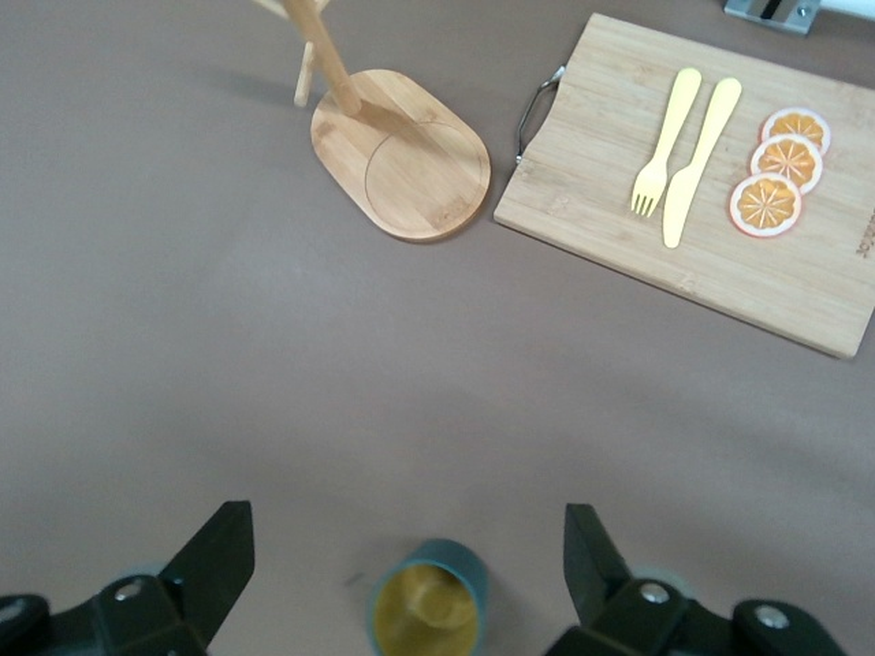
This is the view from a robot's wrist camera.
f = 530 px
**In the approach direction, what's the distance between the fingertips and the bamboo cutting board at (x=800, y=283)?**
29.4 centimetres

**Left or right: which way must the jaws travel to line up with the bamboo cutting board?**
Right

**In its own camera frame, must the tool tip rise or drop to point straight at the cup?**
Down

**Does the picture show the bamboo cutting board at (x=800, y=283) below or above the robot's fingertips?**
Above

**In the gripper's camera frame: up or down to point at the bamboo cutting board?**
Up

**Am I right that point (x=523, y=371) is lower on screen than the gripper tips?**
No

